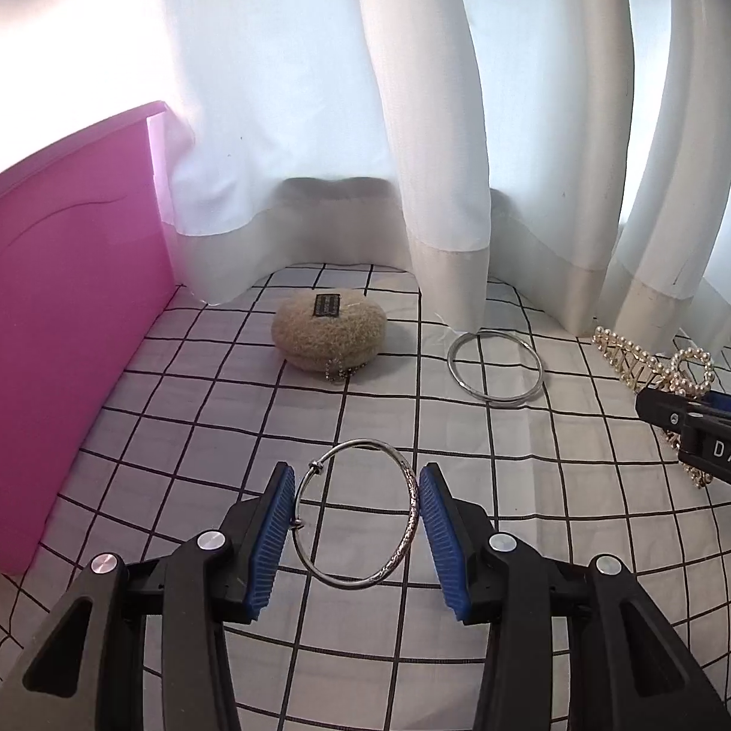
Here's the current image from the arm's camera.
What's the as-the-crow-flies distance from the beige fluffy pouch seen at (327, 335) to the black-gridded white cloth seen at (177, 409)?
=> 0.118 m
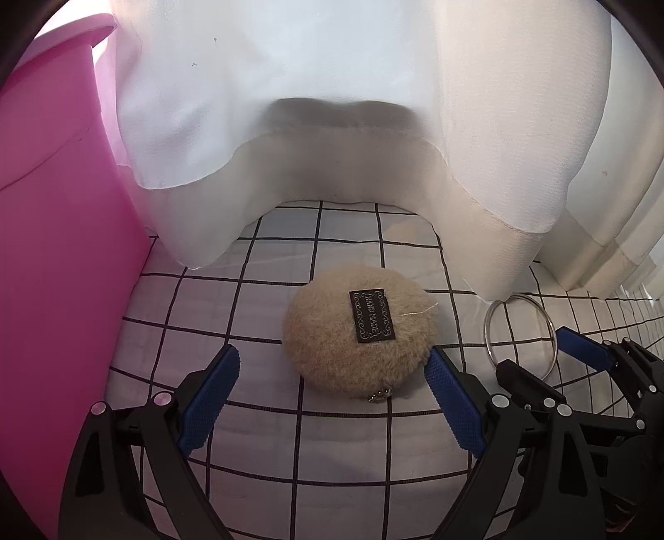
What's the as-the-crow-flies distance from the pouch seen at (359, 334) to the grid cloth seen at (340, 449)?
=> 0.066 m
